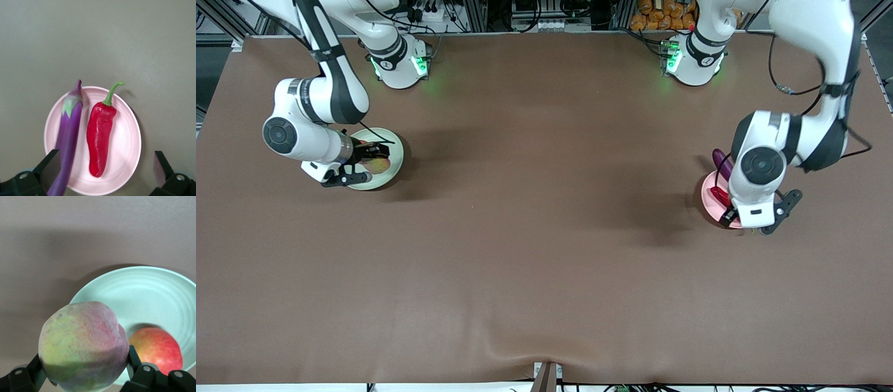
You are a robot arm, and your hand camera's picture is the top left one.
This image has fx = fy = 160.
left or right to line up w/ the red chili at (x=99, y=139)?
From what I can see, left.
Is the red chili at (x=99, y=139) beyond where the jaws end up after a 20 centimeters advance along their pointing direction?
No.
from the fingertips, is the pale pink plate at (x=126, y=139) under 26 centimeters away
Yes.
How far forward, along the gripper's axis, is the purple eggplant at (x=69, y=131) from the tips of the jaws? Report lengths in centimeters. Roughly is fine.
Approximately 11 centimeters.
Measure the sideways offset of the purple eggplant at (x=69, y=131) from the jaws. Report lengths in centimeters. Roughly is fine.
Estimate: 7 centimeters left.
